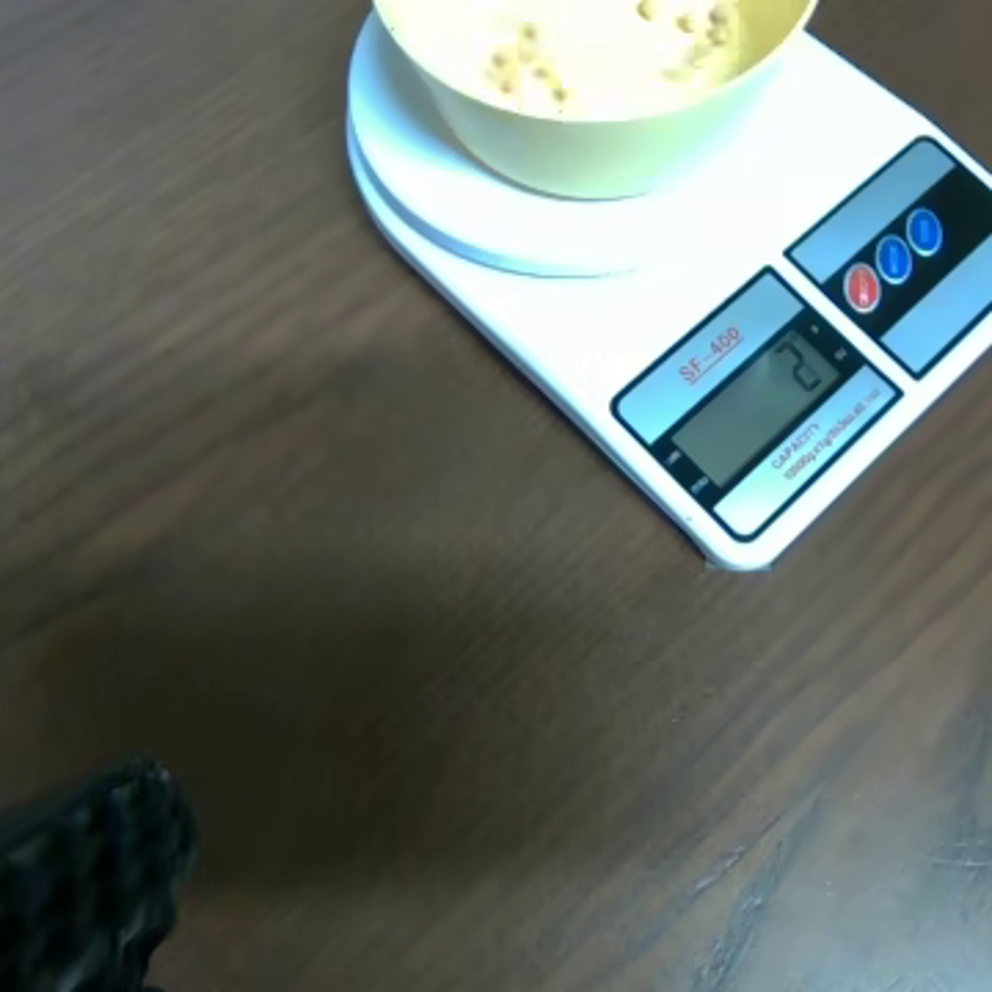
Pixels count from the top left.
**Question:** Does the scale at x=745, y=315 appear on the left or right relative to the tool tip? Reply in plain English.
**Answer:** Hmm, right.

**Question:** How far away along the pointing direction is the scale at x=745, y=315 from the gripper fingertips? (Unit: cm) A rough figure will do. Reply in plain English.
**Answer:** Roughly 19 cm ahead of the tips.

